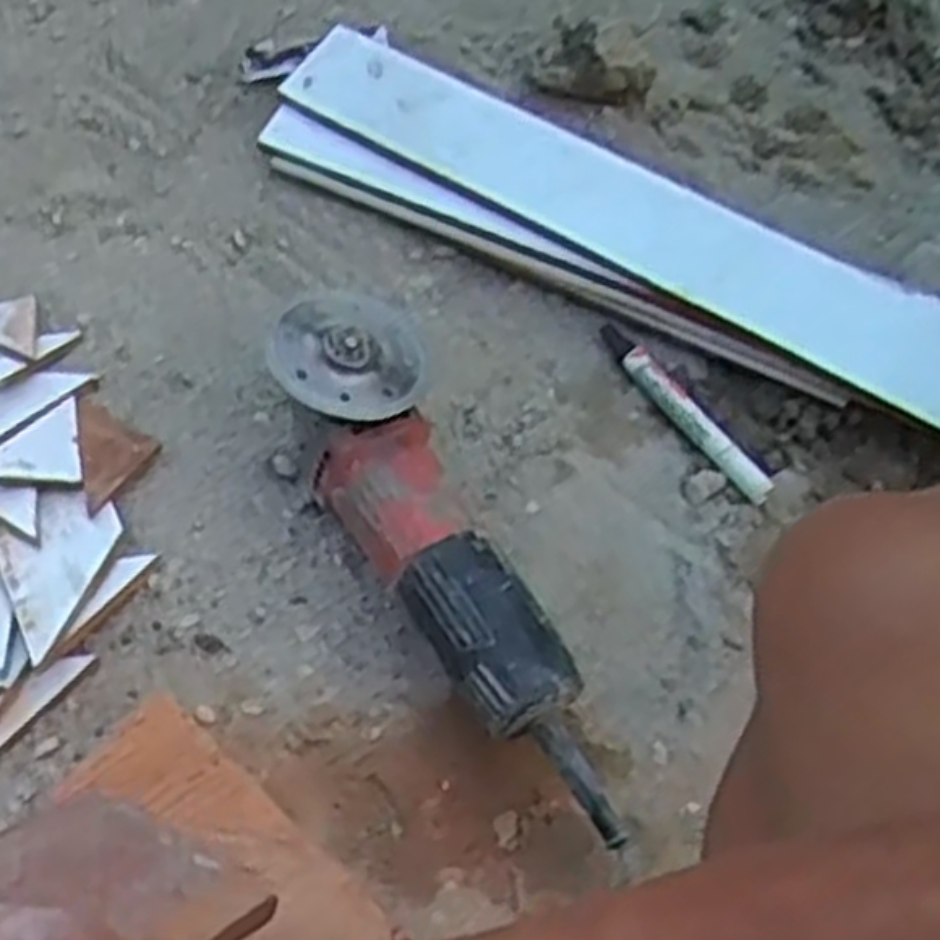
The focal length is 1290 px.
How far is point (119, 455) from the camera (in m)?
0.786
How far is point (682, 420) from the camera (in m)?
0.777
